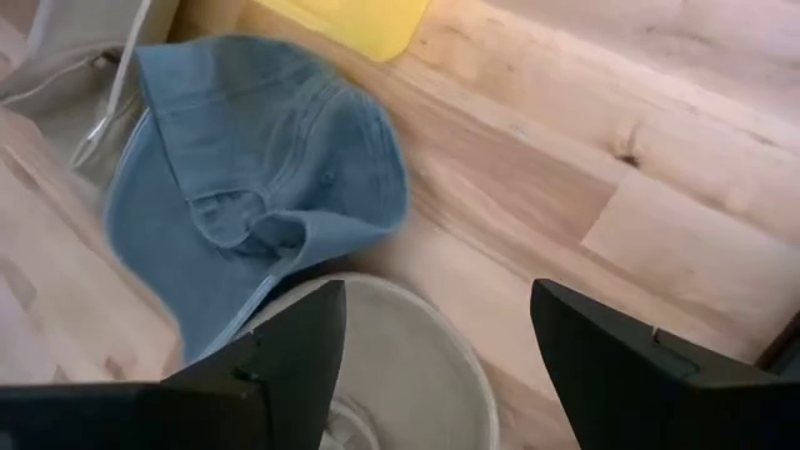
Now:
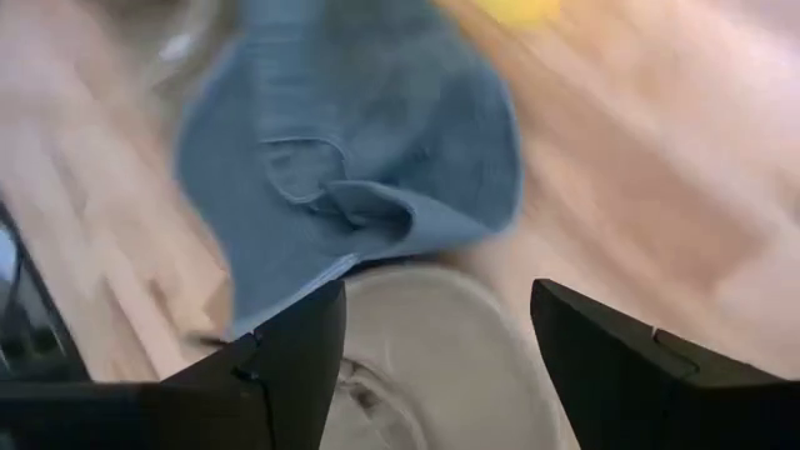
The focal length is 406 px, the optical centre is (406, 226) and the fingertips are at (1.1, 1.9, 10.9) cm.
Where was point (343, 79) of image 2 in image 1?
[249, 132]
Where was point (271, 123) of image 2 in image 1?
[193, 181]
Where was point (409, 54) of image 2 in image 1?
[298, 99]
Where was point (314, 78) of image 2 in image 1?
[223, 136]
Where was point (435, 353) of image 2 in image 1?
[373, 356]
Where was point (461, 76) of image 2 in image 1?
[345, 109]
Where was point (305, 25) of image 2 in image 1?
[207, 92]
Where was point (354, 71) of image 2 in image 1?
[257, 123]
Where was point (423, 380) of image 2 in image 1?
[369, 388]
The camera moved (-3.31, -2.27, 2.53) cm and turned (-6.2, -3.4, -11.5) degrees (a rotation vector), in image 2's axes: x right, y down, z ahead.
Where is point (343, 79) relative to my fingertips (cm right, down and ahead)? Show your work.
Same point in image 1: (249, 132)
Lens distortion: small
Without the rotation = (249, 132) rotated by (6.2, 3.4, 11.5) degrees = (297, 59)
Disparity in x = 297 - 343 = -46 px
Pixels from centre = 297 - 406 = -109 px
Depth = (focal length * move right - pixels from centre * move ahead) / disparity = (406 * (-3.31) - (-109) * 2.53) / (-46) = (-1343.86 - (-275.77)) / (-46) = -1068.09 / (-46) = 23.2 cm
Right of the camera = (x - centre x) * depth / focal length = (343 - 406) * 23.2 / 406 = -3.6 cm
Down from the camera = (y - centre y) * depth / focal length = (79 - 226) * 23.2 / 406 = -8.4 cm
From the fingertips = (right, down, depth) - fingertips = (-3.6, -8.4, 23.2) - (1.1, 1.9, 10.9) = (-4.7, -10.3, 12.3) cm
Is that point where the fingertips would close? no
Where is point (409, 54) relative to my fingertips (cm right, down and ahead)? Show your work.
Same point in image 1: (298, 99)
Lens distortion: small
Without the rotation = (298, 99) rotated by (6.2, 3.4, 11.5) degrees = (352, 34)
Disparity in x = 352 - 409 = -57 px
Pixels from centre = 352 - 406 = -54 px
Depth = (focal length * move right - pixels from centre * move ahead) / disparity = (406 * (-3.31) - (-54) * 2.53) / (-57) = (-1343.86 - (-136.62)) / (-57) = -1207.24 / (-57) = 21.2 cm
Right of the camera = (x - centre x) * depth / focal length = (409 - 406) * 21.2 / 406 = 0.2 cm
Down from the camera = (y - centre y) * depth / focal length = (54 - 226) * 21.2 / 406 = -9.0 cm
From the fingertips = (right, down, depth) - fingertips = (0.2, -9.0, 21.2) - (1.1, 1.9, 10.9) = (-0.9, -10.9, 10.3) cm
Is that point where the fingertips would close? no
